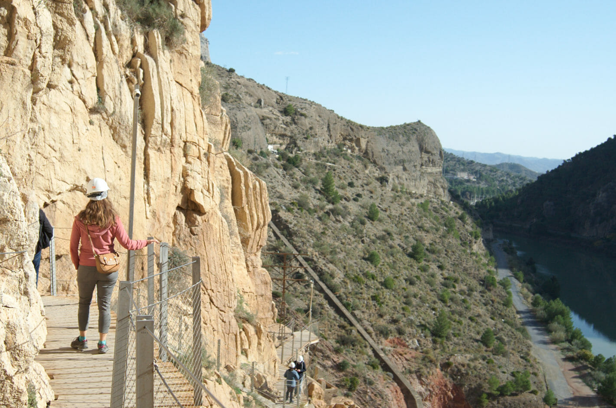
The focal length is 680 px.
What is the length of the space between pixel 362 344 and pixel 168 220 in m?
24.4

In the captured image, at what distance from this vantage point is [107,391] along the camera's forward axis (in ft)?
20.7

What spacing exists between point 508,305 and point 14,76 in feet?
172

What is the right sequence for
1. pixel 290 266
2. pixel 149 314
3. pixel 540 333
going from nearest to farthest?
1. pixel 149 314
2. pixel 290 266
3. pixel 540 333

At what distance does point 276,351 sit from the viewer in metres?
23.1

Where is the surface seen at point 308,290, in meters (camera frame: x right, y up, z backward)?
(-0.13, -4.99, -39.46)

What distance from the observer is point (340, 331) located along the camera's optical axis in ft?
125

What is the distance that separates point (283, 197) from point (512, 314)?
70.8ft

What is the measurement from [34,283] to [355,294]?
1419 inches

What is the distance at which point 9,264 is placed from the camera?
622 cm

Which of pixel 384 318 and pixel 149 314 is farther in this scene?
pixel 384 318

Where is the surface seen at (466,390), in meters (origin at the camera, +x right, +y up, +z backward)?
(9.10, -10.93, -41.79)

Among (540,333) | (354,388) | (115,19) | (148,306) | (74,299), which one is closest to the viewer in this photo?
(148,306)

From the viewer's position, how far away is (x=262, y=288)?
865 inches

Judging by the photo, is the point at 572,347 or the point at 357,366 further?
the point at 572,347

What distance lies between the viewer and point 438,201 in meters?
81.0

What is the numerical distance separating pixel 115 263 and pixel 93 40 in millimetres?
7732

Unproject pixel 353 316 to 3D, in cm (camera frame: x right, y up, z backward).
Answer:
(244, -649, -3995)

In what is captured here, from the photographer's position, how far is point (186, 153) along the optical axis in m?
16.6

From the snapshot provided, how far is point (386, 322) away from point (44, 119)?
33602 mm

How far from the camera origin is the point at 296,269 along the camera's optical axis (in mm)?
40602

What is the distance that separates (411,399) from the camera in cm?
3736

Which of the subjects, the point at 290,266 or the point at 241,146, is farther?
the point at 241,146
